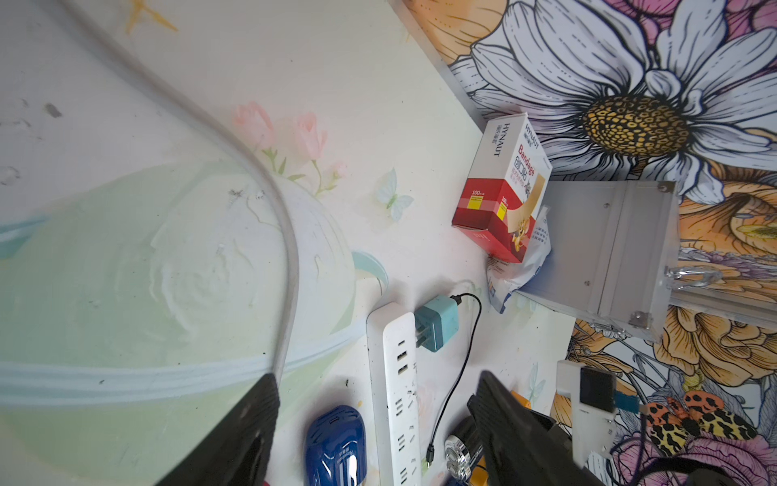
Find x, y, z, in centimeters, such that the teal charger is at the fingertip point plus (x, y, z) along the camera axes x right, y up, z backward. (5.8, -2.7, -18.9)
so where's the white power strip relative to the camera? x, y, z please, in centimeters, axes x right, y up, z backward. (0.9, -7.3, -24.2)
